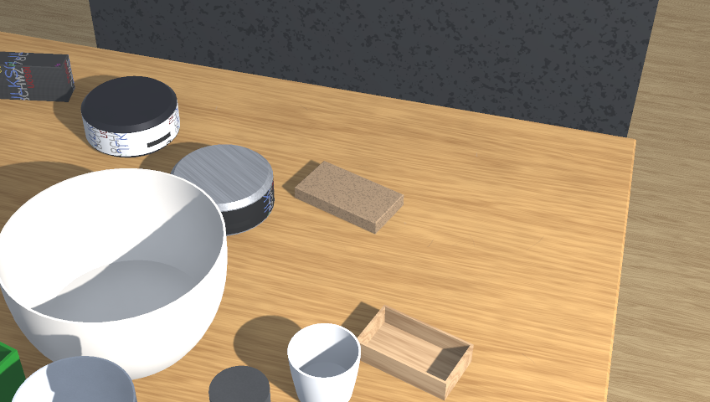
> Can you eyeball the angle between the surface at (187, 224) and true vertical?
Around 11°
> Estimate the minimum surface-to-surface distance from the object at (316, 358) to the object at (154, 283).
Around 60 mm
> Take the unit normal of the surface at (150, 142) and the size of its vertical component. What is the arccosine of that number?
Around 90°
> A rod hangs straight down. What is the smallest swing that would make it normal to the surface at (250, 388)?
Around 0°
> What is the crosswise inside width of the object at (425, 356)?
Around 38 mm
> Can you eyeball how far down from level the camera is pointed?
Around 41°
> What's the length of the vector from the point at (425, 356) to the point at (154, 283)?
Around 216 mm
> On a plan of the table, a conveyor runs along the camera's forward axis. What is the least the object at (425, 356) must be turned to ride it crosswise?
Around 31°
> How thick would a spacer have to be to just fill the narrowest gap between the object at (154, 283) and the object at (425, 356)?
Around 100 mm
